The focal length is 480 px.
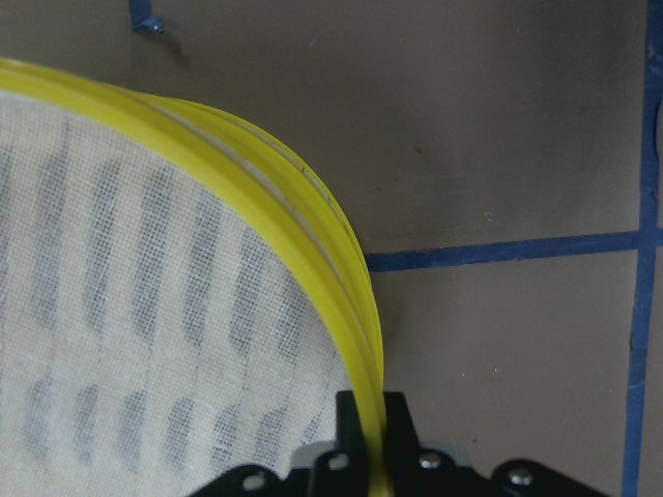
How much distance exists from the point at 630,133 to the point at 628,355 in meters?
0.121

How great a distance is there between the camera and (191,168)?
12.0 cm

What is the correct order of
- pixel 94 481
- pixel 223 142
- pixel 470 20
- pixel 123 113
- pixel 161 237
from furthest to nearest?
1. pixel 470 20
2. pixel 94 481
3. pixel 161 237
4. pixel 223 142
5. pixel 123 113

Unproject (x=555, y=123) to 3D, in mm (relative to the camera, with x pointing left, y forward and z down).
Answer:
(-110, 238, -62)

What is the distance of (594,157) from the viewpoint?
0.795 ft

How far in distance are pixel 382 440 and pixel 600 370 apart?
0.630 feet

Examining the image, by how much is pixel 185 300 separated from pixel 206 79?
11.5cm

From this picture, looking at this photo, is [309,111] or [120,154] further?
[309,111]

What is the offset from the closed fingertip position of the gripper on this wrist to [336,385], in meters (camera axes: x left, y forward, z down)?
(0.011, 0.003, -0.011)

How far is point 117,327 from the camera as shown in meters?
0.172

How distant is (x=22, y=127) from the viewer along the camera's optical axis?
0.148 m

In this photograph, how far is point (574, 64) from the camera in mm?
232

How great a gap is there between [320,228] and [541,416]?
19.9 centimetres

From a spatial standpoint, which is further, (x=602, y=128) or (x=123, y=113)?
(x=602, y=128)

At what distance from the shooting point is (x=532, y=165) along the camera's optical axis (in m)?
0.242

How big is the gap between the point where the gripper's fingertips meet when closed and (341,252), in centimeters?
5.8

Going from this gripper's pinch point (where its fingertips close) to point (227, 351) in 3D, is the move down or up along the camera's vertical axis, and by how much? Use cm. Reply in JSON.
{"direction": "up", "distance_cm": 2.1}

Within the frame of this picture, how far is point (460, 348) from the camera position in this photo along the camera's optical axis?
0.262 m

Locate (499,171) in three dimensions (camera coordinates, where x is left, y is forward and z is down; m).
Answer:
(-0.083, 0.242, -0.039)

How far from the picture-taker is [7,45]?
221 millimetres

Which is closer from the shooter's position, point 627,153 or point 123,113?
point 123,113

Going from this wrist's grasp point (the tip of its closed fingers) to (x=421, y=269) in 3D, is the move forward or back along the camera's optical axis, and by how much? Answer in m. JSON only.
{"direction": "forward", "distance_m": 0.092}

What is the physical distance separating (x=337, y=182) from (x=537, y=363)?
149 mm

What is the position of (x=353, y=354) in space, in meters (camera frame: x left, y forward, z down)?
(-0.005, 0.129, 0.029)

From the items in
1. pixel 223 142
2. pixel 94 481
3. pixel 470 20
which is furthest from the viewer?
pixel 470 20

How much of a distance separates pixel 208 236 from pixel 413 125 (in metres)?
0.124

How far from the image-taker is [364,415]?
0.131 m
